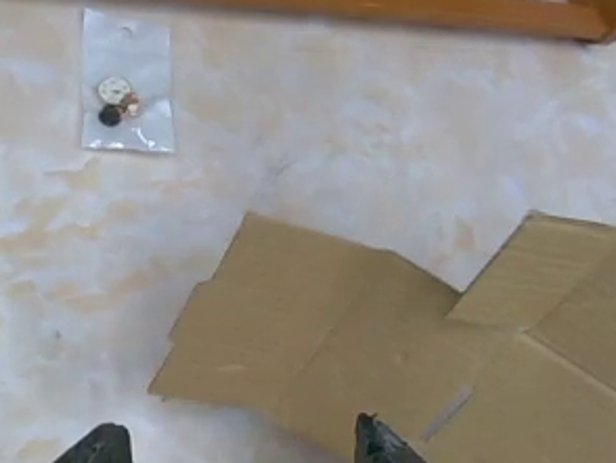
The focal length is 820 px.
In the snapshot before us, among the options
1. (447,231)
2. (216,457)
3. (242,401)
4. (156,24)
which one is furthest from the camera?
(447,231)

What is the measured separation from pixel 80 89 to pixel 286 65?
0.384ft

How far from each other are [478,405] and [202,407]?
0.13 metres

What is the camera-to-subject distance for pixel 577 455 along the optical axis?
0.29 m

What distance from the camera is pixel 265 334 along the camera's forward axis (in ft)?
0.92

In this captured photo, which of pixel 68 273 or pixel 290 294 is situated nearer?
pixel 290 294

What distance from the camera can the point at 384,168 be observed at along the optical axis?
46.2 cm

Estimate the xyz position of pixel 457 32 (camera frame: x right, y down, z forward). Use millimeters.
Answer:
(91, -120, 532)

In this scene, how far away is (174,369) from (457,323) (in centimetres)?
9.9

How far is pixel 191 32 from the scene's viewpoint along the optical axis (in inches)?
17.28

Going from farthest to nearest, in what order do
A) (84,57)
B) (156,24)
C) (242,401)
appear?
1. (156,24)
2. (84,57)
3. (242,401)

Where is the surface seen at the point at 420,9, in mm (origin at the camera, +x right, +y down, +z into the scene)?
(62, -123, 486)

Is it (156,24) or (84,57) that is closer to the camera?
(84,57)

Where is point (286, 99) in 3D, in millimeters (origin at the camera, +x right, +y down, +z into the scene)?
(-13, -69, 450)

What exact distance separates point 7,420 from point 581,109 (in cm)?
40.9

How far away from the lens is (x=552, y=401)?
280 millimetres

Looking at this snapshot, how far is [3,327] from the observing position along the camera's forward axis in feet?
1.10

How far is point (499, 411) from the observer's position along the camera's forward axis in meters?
0.29

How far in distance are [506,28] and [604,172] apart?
111 mm

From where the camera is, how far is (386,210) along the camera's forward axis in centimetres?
45.2

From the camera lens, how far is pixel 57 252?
1.176 feet

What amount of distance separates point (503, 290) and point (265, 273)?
0.244 ft

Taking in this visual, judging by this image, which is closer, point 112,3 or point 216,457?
point 216,457
